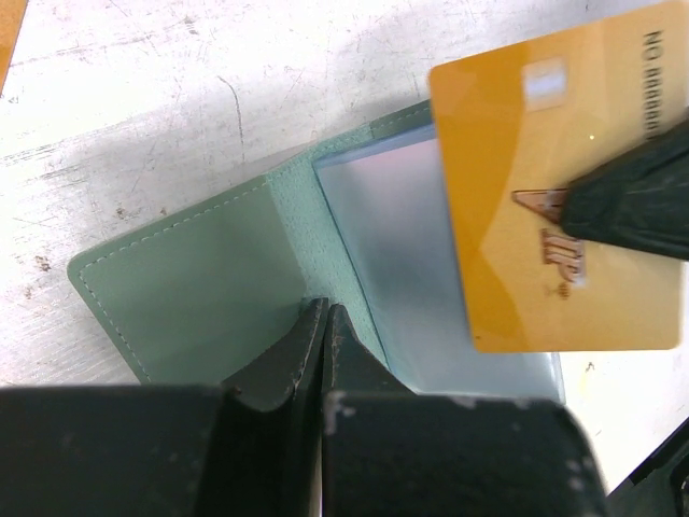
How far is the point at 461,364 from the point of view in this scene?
0.483ft

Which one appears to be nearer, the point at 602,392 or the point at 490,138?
the point at 490,138

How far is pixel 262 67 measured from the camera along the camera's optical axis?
0.130 metres

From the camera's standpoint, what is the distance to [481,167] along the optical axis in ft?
0.353

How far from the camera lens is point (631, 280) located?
107mm

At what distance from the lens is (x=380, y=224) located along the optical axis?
0.138 metres

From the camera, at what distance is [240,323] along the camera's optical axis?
137 mm

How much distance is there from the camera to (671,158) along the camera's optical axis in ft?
0.291

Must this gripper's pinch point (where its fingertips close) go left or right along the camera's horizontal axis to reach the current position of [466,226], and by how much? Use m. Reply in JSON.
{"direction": "right", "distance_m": 0.039}

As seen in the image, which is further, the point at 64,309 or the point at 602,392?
the point at 602,392

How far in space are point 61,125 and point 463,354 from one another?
0.138 metres

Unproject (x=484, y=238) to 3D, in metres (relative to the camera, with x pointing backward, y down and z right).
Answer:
(-0.114, -0.007, 0.039)

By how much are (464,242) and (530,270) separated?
1.9 centimetres

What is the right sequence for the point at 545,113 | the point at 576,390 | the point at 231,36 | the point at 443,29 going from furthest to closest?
the point at 576,390, the point at 443,29, the point at 231,36, the point at 545,113

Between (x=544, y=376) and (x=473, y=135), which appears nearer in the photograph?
(x=473, y=135)

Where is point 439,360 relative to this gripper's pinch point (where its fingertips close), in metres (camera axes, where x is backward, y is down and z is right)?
(-0.002, 0.018, 0.040)

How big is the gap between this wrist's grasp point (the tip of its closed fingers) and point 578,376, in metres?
0.169

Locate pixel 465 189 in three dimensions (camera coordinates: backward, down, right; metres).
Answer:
(-0.111, -0.019, 0.032)

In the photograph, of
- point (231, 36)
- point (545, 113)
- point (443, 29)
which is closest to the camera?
point (545, 113)

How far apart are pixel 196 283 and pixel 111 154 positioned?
43 millimetres

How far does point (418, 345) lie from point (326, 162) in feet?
0.237

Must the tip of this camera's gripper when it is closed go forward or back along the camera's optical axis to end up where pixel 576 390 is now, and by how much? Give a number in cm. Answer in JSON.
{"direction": "forward", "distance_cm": 8.7}

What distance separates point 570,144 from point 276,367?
0.277 ft

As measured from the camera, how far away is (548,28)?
0.592 ft

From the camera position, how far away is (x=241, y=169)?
0.132 meters

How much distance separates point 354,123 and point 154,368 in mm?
103

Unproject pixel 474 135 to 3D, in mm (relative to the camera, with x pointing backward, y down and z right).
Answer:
(-105, -32, 33)
